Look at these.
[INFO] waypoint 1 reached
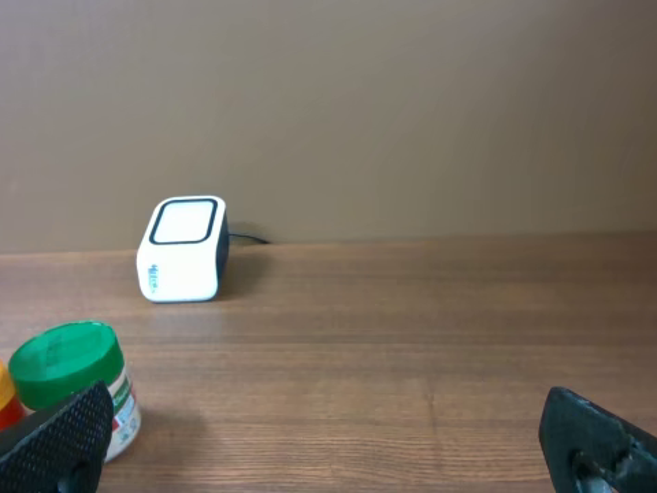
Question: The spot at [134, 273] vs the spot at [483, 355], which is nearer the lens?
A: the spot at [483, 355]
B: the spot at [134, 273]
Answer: A

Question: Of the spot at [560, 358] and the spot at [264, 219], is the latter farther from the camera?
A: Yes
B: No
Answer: A

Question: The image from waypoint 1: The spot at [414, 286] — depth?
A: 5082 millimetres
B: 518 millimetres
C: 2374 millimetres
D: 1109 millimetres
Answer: B

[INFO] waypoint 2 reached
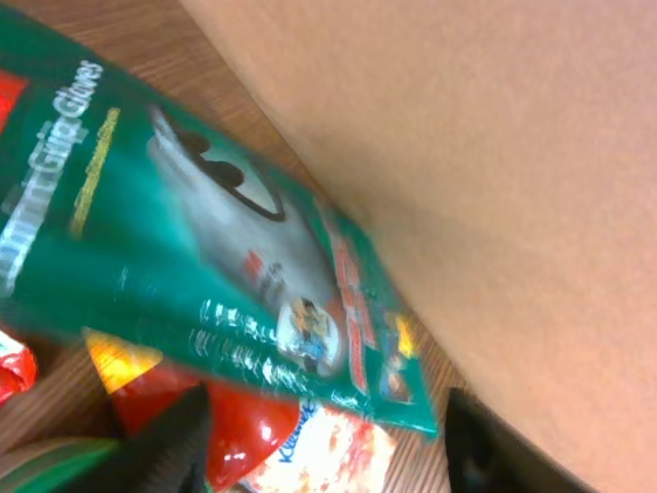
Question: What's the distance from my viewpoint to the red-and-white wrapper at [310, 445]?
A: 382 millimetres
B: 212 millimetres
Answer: B

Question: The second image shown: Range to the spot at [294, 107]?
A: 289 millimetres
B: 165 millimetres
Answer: A

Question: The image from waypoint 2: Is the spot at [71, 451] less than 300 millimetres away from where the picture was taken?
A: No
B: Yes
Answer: B

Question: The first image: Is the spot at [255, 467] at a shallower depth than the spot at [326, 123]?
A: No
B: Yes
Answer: B

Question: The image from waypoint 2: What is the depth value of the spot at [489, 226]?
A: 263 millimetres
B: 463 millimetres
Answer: A

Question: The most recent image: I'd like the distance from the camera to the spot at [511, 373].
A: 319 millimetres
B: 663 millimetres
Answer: A

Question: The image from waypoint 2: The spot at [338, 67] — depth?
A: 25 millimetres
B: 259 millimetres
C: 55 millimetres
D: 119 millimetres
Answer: B

